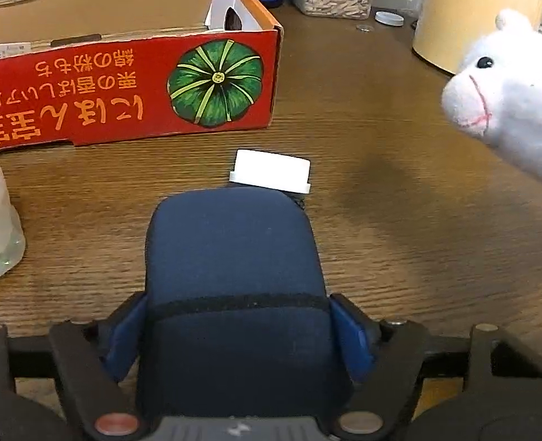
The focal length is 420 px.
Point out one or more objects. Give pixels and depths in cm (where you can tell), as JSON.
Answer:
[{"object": "white cap", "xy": [270, 169], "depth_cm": 20.8}, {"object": "red cardboard box", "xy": [49, 94], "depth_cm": 21.1}, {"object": "navy-sleeved cup", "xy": [231, 240]}, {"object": "brown table", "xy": [382, 175], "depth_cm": 25.0}]

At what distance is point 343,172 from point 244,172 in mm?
70

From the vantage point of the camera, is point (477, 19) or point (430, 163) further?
point (477, 19)

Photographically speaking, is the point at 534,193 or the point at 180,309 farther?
the point at 534,193

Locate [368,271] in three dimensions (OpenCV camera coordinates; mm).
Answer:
(46, 24, 193)

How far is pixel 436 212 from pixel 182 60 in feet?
0.561

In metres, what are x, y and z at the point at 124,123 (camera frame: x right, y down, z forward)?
(-0.090, -0.059, 0.241)

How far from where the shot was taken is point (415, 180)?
0.818ft

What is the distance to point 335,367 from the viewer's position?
0.390 feet

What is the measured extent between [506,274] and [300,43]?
1.044 ft

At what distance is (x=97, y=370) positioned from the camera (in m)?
0.074

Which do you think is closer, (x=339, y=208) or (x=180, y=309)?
(x=180, y=309)

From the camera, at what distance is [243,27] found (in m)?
0.289

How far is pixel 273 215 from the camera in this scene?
0.497 ft

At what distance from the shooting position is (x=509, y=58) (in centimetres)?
10.7

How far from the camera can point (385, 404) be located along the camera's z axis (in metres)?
0.067

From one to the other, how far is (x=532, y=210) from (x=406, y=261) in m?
0.117

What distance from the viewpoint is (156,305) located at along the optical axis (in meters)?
0.124
